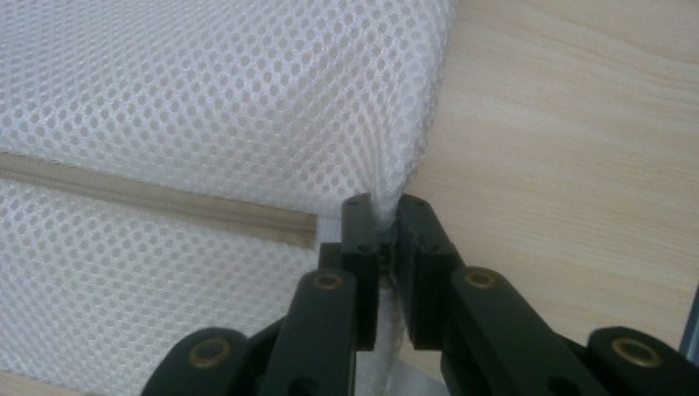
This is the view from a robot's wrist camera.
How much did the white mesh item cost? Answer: I can't tell its price from the photo.
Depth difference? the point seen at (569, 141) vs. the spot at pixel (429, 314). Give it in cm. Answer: 9.4
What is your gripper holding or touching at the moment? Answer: My gripper is pinching the edge of the white mesh fabric.
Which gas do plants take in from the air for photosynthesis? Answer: Plants take in carbon dioxide.
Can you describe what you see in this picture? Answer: A white mesh fabric item with a beige zipper-like strip lies on a light wood-grain surface, with black gripper jaws at its edge.
